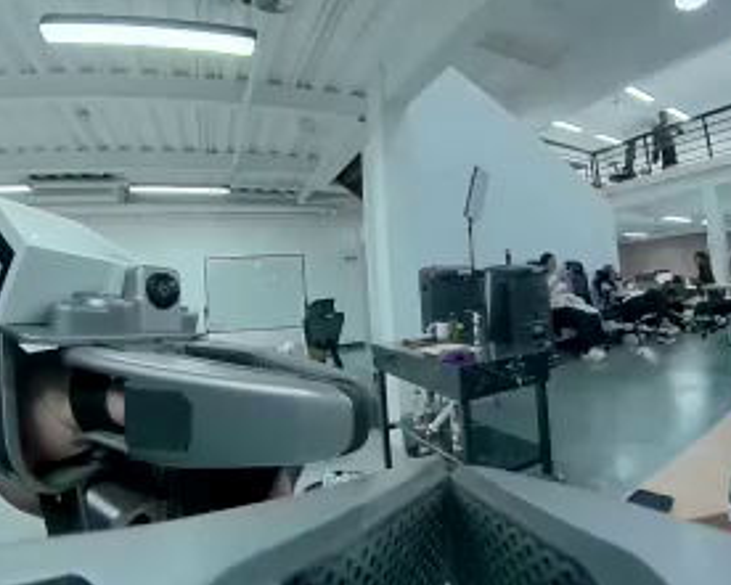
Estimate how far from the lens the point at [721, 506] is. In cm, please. approx. 45.2 centimeters
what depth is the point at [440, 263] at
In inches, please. approx. 128.4 inches
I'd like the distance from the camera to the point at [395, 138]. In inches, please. approx. 121.6 inches
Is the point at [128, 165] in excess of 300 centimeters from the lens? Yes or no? yes
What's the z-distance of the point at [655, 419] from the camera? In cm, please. approx. 204.6 centimeters
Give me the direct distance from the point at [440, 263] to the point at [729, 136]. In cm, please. approx. 440.5 centimeters
